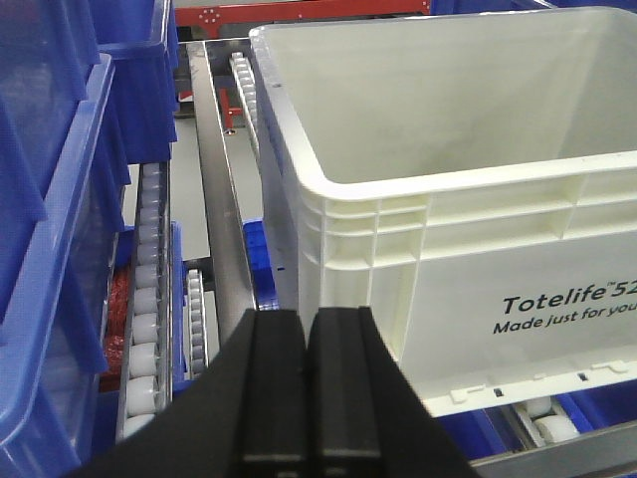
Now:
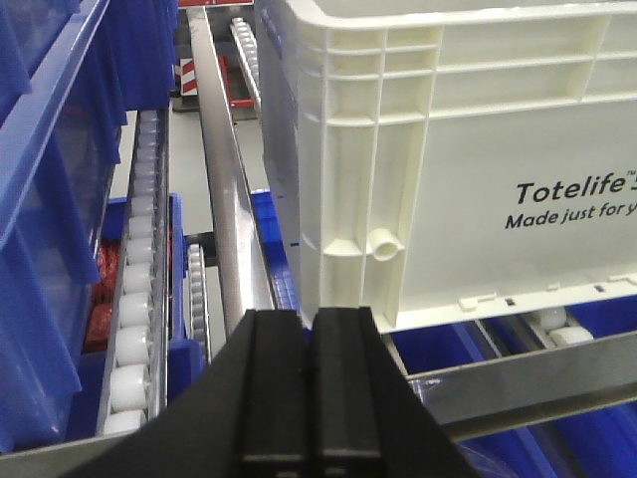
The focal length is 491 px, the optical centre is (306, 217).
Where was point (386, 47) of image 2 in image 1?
[380, 211]
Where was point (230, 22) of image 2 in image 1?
[229, 56]
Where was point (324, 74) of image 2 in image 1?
[323, 230]
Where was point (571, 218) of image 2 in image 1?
[555, 322]
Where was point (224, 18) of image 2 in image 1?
[224, 52]
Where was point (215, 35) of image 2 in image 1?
[214, 70]
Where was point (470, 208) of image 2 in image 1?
[460, 321]
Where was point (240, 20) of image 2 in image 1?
[239, 55]
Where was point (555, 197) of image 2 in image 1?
[540, 307]
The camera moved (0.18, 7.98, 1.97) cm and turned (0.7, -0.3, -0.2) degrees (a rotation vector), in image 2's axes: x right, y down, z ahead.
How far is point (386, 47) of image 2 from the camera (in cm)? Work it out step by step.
Same point in image 1: (380, 211)
Lens distortion: small
With the camera's turn undone = (380, 211) rotated by (-0.7, 0.3, 0.2) degrees = (383, 217)
Parallax in y = 217 - 47 = 170 px
Pixels from centre = 217 - 217 = 0 px
Depth = (focal length * move down - pixels from centre * move ahead) / parallax = (491 * 7.98 - 0 * 1.97) / 170 = (3918.18 - 0) / 170 = 3918.18 / 170 = 23.0 cm
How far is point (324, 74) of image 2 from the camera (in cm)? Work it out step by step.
Same point in image 1: (323, 230)
Lens distortion: small
With the camera's turn undone = (323, 230) rotated by (-0.7, 0.3, 0.2) degrees = (326, 236)
Parallax in y = 236 - 74 = 162 px
Pixels from centre = 236 - 217 = 19 px
Depth = (focal length * move down - pixels from centre * move ahead) / parallax = (491 * 7.98 - 19 * 1.97) / 162 = (3918.18 - 37.43) / 162 = 3880.75 / 162 = 24.0 cm
